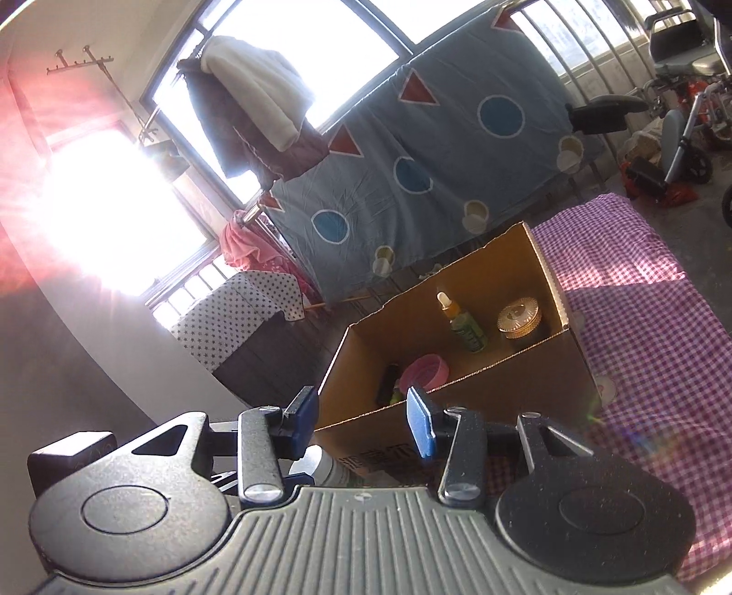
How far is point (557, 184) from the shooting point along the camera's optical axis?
1.283 metres

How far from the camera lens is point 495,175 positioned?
1360 millimetres

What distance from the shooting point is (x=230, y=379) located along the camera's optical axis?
1.179m

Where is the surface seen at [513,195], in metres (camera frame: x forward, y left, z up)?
(1.385, -0.680, 0.534)

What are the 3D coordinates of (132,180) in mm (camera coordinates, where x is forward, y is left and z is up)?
(1670, 1441, 831)

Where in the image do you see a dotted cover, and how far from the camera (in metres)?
(238,311), 1.292 metres

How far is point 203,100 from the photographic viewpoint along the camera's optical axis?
3.130 feet

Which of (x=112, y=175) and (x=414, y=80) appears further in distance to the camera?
(x=112, y=175)

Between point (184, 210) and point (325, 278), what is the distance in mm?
1093

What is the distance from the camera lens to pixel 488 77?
1.110 m

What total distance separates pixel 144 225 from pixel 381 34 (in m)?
1.738

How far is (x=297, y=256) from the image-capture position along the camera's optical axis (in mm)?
1932

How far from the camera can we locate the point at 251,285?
1.377 metres

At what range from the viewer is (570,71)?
3.233ft

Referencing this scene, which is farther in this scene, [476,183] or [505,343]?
[476,183]

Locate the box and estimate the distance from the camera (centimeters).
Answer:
[503,389], 23.6 centimeters

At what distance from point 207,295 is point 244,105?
29.10 inches

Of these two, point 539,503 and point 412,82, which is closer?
point 539,503

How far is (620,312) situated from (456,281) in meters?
0.206
